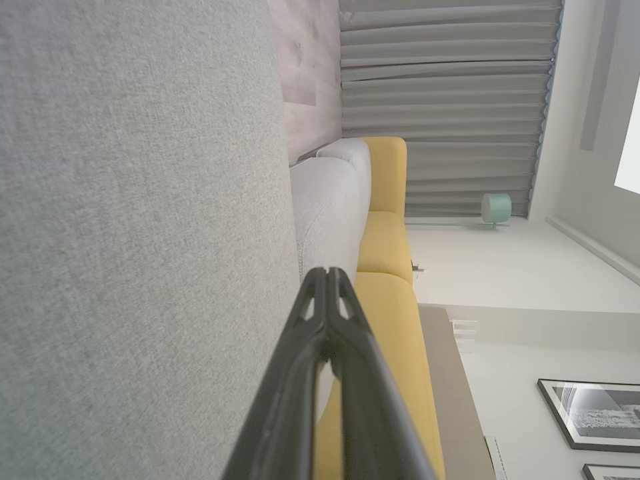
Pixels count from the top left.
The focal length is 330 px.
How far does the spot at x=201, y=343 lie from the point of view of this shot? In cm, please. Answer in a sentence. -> From the viewpoint of this photo, the spot at x=201, y=343 is 19.4 centimeters away.
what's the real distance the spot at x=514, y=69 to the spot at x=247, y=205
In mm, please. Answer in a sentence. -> The vector from the spot at x=514, y=69 to the spot at x=247, y=205 has a length of 3826 millimeters.
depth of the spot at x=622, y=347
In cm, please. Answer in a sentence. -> The depth of the spot at x=622, y=347 is 186.5 centimeters.
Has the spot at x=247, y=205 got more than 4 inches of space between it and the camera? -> yes
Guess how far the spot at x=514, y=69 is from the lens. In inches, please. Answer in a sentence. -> In this image, the depth of the spot at x=514, y=69 is roughly 123.2 inches.
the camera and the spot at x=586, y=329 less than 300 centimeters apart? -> yes
